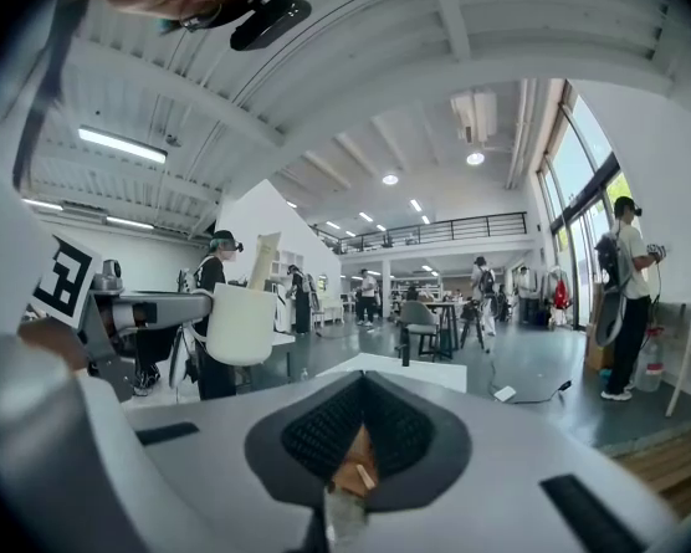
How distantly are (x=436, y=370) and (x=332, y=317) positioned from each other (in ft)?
16.86

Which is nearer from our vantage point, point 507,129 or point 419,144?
point 507,129

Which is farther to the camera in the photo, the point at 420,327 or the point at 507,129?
the point at 507,129

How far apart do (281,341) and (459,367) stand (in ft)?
4.33

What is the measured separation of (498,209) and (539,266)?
8.441ft

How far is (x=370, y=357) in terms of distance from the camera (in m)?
1.07

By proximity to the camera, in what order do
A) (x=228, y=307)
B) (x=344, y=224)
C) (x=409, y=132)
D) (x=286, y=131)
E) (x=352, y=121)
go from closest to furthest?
(x=228, y=307) → (x=352, y=121) → (x=286, y=131) → (x=409, y=132) → (x=344, y=224)

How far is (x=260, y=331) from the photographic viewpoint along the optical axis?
0.24 m

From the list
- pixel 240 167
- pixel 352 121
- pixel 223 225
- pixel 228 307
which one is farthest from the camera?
pixel 223 225

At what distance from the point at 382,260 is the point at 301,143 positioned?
612.6 centimetres

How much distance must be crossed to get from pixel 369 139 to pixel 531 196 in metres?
5.82

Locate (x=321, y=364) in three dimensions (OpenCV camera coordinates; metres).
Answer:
(-0.316, 1.090, 2.202)

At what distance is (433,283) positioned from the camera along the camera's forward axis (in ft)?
24.77

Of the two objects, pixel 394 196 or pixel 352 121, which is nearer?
pixel 352 121

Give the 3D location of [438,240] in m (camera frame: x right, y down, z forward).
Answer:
(3.533, -1.410, 6.596)

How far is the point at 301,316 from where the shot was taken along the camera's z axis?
395.8cm

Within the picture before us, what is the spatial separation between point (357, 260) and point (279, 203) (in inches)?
176.48

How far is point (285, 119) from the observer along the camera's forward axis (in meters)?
1.67

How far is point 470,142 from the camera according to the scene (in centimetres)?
359.6

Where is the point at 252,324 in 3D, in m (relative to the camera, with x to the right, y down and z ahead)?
(-0.120, 0.062, 0.229)

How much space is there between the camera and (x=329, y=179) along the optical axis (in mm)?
7976

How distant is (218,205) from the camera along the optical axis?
122.48 inches

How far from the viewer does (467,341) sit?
292.4 centimetres
